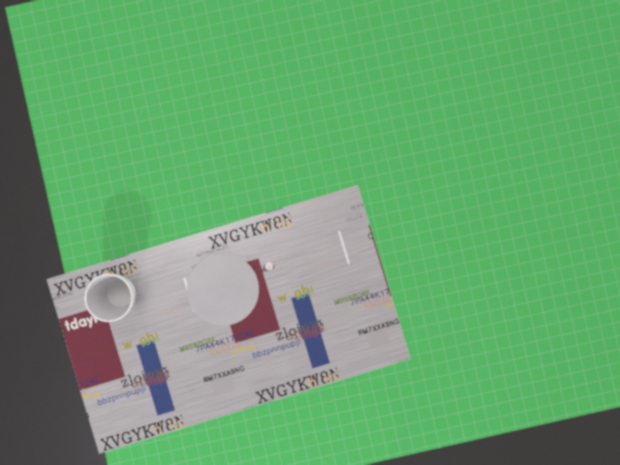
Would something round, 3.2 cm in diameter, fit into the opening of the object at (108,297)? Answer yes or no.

Yes

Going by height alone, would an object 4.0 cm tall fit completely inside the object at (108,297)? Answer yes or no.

Yes

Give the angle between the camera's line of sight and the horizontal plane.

85°

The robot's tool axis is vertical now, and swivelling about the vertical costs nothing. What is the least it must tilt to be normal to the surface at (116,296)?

0°

